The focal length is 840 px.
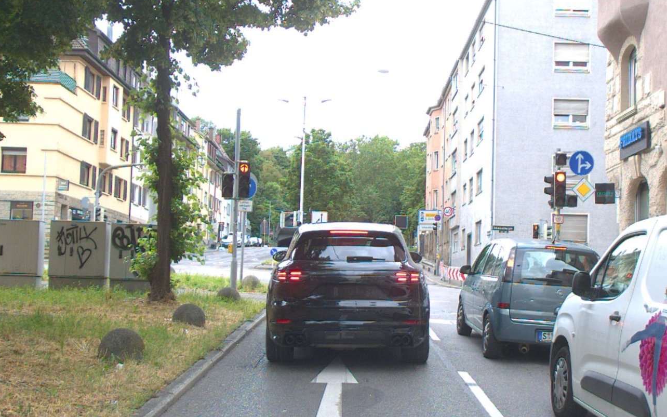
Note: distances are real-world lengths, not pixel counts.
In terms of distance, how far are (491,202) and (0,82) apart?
98.3 feet

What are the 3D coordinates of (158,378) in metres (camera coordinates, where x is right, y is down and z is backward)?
(-1.69, 1.56, -8.14)

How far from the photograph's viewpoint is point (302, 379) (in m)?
9.21

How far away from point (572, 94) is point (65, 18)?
35.3m

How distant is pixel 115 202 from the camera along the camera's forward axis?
209ft

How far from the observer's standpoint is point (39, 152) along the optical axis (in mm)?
51617

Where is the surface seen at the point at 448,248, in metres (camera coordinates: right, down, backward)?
(8.49, 2.82, -61.74)

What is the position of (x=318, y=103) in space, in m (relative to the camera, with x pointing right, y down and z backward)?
(-0.93, -6.15, -52.03)

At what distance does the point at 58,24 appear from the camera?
8.79 metres

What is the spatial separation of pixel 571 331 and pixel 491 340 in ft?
12.9

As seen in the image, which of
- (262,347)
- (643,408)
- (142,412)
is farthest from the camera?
(262,347)

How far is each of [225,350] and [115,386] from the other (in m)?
3.12

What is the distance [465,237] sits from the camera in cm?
5322

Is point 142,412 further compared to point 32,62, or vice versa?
point 32,62

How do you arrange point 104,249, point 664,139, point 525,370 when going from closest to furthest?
point 525,370, point 104,249, point 664,139

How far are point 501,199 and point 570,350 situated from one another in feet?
111

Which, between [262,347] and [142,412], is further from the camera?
[262,347]

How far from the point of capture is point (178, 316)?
12.3 metres

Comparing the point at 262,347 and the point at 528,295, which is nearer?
the point at 528,295

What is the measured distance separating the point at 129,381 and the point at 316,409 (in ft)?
5.88

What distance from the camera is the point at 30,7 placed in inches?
355

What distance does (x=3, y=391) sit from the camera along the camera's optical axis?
678 centimetres

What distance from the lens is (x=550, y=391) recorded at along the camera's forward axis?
884cm
